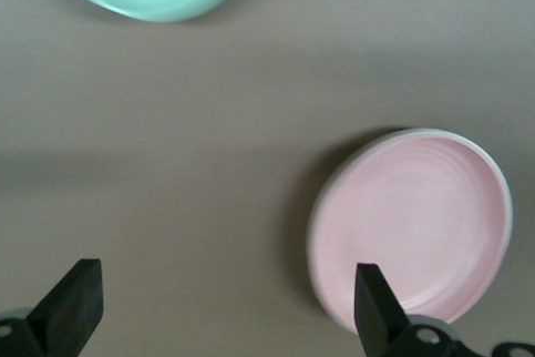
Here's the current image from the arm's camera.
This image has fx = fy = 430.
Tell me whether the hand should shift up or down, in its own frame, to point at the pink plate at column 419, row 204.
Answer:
down
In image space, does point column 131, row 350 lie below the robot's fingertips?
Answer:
yes
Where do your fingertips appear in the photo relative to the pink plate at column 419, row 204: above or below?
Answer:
below
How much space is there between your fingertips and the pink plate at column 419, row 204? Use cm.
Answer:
28.2
